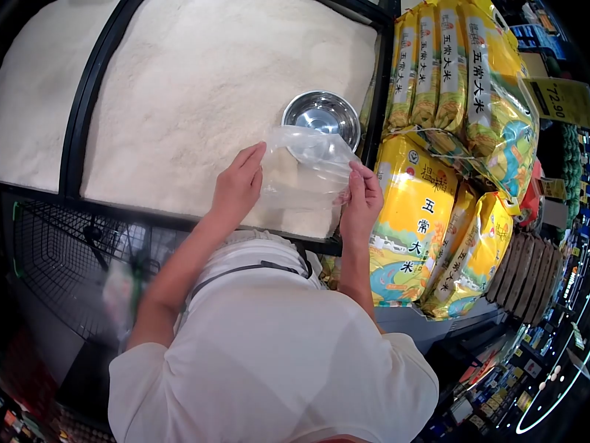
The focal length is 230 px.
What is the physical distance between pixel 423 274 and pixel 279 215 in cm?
47.2

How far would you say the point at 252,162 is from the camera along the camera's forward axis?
0.351 m

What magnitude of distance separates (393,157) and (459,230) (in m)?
0.359

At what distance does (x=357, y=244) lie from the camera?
369 mm

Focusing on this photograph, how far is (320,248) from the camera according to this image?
23.20 inches

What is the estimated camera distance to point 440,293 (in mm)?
615

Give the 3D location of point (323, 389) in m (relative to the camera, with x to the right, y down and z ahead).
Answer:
(0.029, 0.148, 0.160)

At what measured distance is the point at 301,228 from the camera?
651 mm

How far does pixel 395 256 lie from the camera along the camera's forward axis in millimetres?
552

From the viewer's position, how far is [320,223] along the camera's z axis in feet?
2.201

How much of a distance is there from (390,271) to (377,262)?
0.058 m

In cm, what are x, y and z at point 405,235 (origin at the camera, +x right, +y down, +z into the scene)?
(29.0, 3.3, 54.4)

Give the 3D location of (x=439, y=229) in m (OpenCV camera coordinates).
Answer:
(0.434, 0.021, 0.580)

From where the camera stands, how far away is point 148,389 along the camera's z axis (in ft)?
0.424

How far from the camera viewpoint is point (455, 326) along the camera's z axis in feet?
8.263
